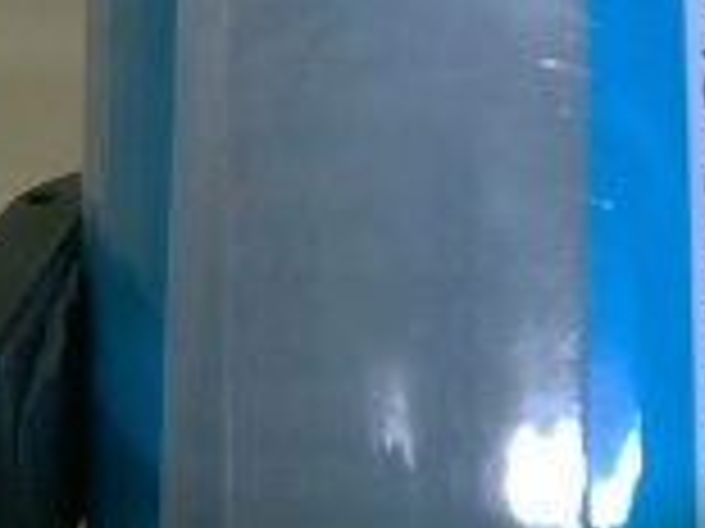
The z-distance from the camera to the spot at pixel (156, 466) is 0.067 m.
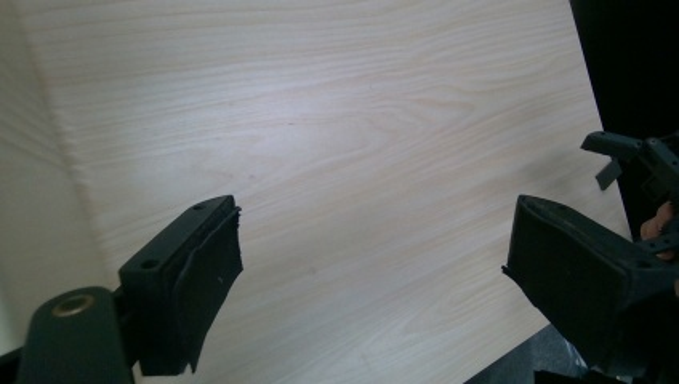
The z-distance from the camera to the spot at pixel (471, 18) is 0.350 m.
